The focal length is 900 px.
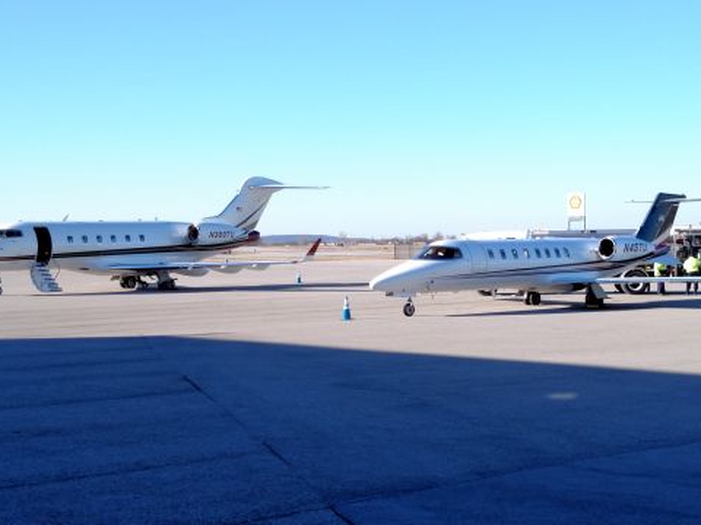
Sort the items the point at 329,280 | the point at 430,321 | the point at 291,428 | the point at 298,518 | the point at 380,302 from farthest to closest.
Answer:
1. the point at 329,280
2. the point at 380,302
3. the point at 430,321
4. the point at 291,428
5. the point at 298,518

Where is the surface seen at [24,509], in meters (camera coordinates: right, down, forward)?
(-2.23, 1.69, 6.25)

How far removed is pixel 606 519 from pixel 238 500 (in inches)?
99.2

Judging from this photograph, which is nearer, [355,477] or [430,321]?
[355,477]

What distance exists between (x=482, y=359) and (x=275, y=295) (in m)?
18.6

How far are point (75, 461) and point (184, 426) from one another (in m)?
1.55

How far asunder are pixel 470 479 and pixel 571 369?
608cm

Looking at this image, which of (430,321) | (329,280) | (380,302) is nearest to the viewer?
(430,321)

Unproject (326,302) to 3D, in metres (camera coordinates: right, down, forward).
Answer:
(-0.73, 1.22, 27.48)

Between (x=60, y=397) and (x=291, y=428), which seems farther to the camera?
(x=60, y=397)

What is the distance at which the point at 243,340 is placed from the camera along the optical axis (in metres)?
17.0

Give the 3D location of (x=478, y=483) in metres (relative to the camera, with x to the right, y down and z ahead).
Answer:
(0.97, 1.67, 6.76)

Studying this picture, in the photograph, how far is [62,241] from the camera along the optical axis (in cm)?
3335

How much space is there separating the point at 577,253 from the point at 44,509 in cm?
2163

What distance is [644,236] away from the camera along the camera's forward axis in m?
28.2

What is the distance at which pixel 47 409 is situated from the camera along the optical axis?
1006cm

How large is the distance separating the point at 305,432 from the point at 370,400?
184 cm

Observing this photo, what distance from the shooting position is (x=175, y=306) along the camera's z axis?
26520mm

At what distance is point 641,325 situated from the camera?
1880cm

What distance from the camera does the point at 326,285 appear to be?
124 feet

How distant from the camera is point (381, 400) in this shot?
10.4m

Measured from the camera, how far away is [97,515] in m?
6.09

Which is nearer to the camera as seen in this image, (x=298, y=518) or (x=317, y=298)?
(x=298, y=518)
